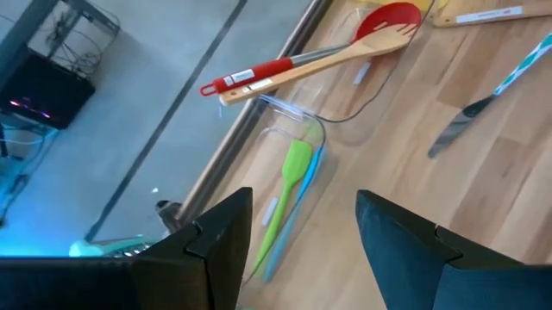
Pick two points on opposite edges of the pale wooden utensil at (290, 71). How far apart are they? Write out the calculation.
Real size ≈ 29.3 cm
Opposite edges: (220, 95), (413, 31)
Apparent size = √((413 − 220)² + (95 − 31)²) = 203 px
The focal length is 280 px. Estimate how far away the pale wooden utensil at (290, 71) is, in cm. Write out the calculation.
Distance = focal length × real size / apparent size = 280 × 29.3 / 203 = 40.4 cm
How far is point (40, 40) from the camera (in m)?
2.29
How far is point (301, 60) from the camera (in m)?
0.39
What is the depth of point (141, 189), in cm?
179.9
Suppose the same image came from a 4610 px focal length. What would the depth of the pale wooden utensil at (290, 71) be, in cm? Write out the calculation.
Distance = focal length × real size / apparent size = 4610 × 29.3 / 203 = 665.4 cm
